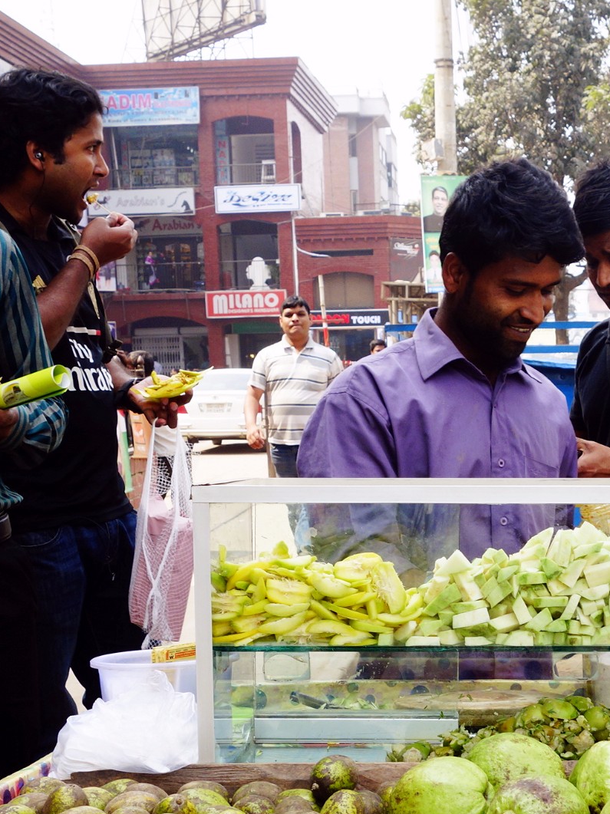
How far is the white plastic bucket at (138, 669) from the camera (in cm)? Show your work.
Opposite edges: (99, 678), (196, 668)
Real size ≈ 20.8 cm
Size in pixels = √((196 - 99)² + (678 - 668)²) = 98 px
Focal length ≈ 1090 px
Depth = focal length × real size / size in pixels = 1090 × 20.8 / 98 = 231.3 cm
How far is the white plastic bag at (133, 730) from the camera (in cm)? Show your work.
Opposite edges: (58, 733), (198, 733)
Real size ≈ 26.0 cm
Size in pixels = 198 - 58 = 140 px
Depth = focal length × real size / size in pixels = 1090 × 26.0 / 140 = 202.4 cm
